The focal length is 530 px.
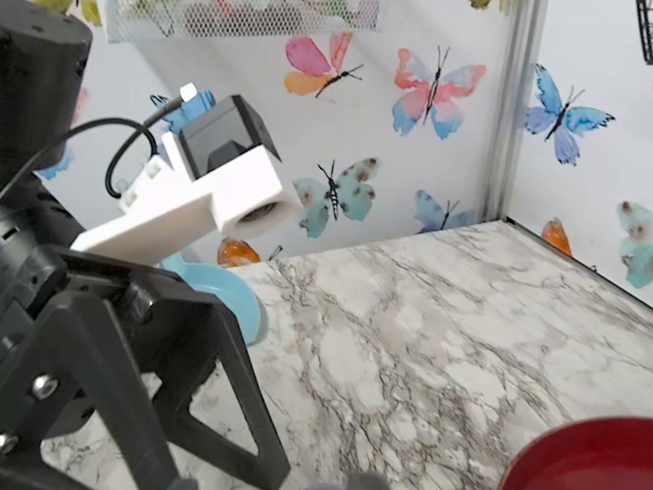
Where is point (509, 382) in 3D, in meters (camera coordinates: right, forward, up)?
(0.166, 0.526, -0.118)

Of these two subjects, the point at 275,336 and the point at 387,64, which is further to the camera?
the point at 387,64

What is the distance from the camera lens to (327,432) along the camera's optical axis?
0.457 metres

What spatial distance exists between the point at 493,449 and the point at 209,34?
40.4cm

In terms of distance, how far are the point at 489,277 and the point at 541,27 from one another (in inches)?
13.37

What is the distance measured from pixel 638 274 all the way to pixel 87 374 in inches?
27.31

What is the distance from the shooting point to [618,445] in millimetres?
457

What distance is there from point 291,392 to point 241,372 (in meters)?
0.268

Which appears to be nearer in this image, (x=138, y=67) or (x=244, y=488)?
(x=244, y=488)

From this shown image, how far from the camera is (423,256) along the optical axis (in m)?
0.732

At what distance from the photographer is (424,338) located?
0.577 metres

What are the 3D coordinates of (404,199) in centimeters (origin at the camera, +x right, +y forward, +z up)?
(11.4, 82.6, 6.8)

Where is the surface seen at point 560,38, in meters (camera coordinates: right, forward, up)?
(0.308, 0.735, 0.260)

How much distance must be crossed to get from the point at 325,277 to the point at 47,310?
519 mm

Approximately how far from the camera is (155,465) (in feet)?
0.477

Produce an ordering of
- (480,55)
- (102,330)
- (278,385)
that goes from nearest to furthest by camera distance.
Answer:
(102,330), (278,385), (480,55)

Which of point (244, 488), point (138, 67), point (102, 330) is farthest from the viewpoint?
point (138, 67)

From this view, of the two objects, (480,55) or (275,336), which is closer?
(275,336)

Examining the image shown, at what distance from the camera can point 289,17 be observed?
18.79 inches

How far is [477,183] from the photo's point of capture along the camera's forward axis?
86.5cm

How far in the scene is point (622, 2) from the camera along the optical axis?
0.652m

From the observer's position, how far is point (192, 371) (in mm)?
237

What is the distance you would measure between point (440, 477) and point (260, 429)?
24.3cm
